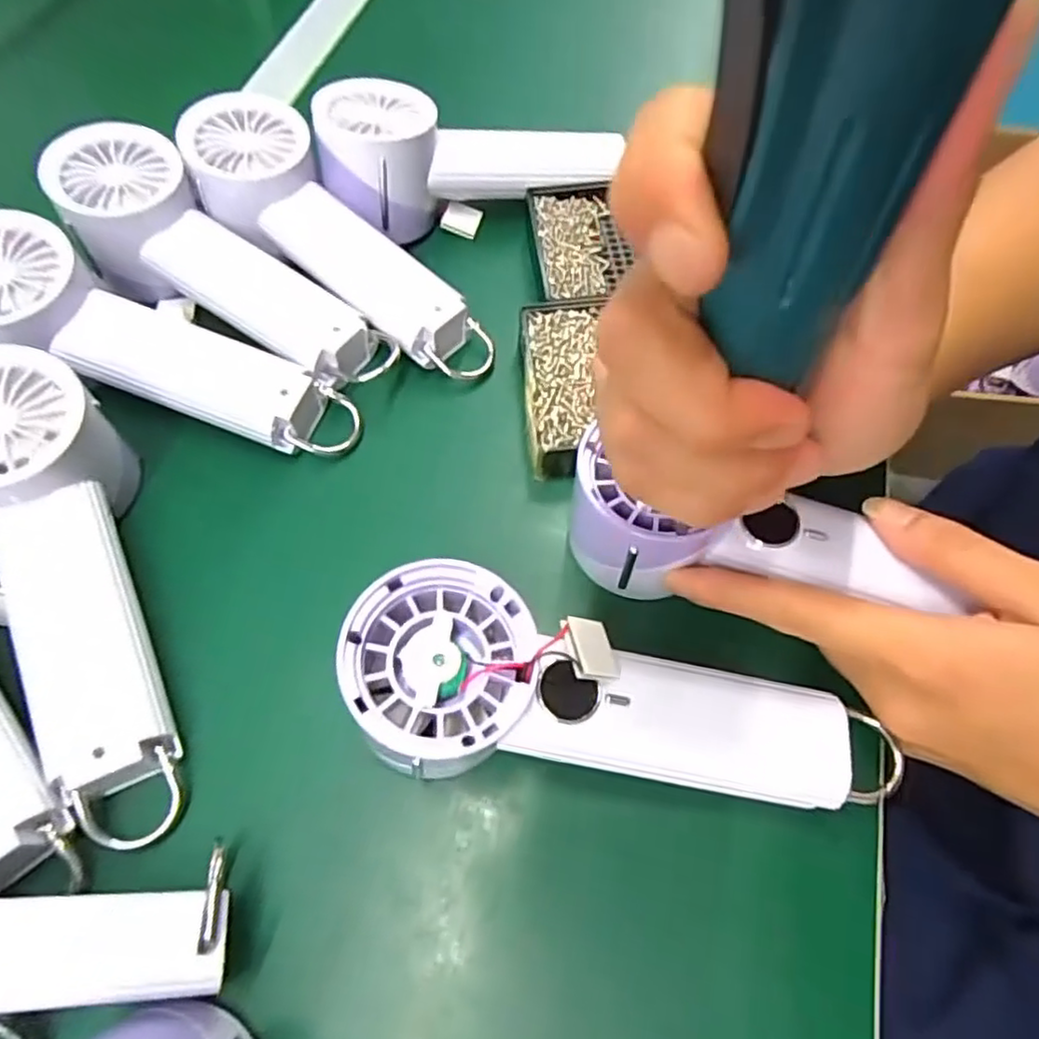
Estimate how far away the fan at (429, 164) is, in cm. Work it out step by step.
Edges: (310, 107), (612, 178)
Physical span ≈ 17.8 cm
Apparent span = sqrt((612 - 310)^2 + (178 - 107)^2) = 310 px
Focal length ≈ 660 px
Distance from the camera = focal length * physical span / apparent span = 660 * 17.8 / 310 = 37.9 cm
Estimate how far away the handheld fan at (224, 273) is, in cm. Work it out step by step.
Edges: (73, 127), (349, 381)
Physical span ≈ 19.2 cm
Apparent span = sqrt((349 - 73)^2 + (381 - 127)^2) = 375 px
Distance from the camera = focal length * physical span / apparent span = 660 * 19.2 / 375 = 33.8 cm
